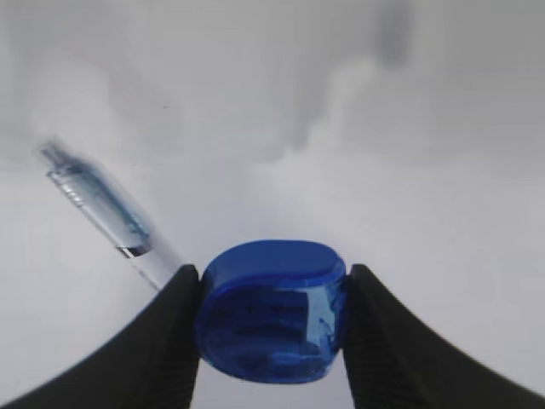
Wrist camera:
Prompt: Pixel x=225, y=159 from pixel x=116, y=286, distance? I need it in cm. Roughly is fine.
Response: Approximately 9 cm

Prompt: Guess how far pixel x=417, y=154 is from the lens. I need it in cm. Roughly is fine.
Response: Approximately 18 cm

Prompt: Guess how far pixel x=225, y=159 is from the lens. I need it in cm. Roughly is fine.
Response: Approximately 18 cm

